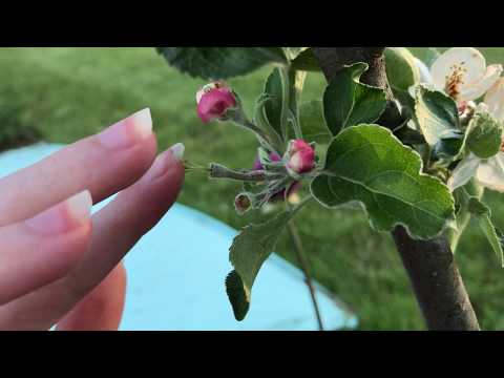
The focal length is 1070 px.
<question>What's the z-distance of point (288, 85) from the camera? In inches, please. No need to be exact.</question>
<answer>14</answer>
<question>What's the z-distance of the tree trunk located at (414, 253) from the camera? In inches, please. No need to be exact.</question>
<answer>14</answer>
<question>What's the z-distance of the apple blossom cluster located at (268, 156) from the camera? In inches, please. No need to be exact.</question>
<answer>14</answer>
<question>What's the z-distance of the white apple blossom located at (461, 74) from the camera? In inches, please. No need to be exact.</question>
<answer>15</answer>
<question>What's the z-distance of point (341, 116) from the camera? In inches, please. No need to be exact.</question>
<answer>14</answer>
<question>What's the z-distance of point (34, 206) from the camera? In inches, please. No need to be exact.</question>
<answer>14</answer>
